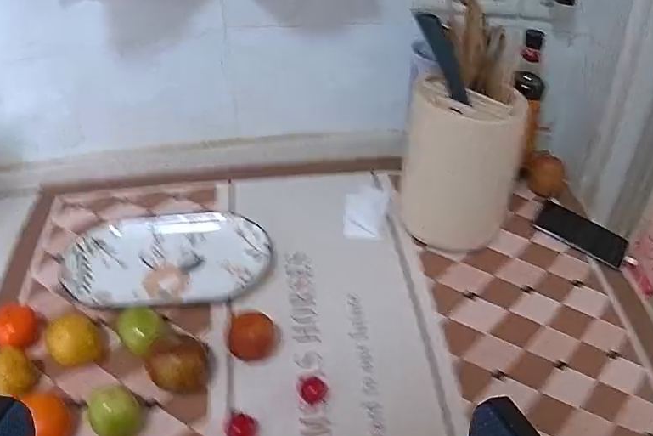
1. What's your best estimate of how long the deer-patterned plate at [171, 257] is?
283 mm.
2. Which has more distance from the camera: the deer-patterned plate at [171, 257] or the cream utensil holder at [459, 169]?
The deer-patterned plate.
3. Calculate the distance from the cream utensil holder at [459, 169] to the deer-patterned plate at [171, 257].
387 mm.
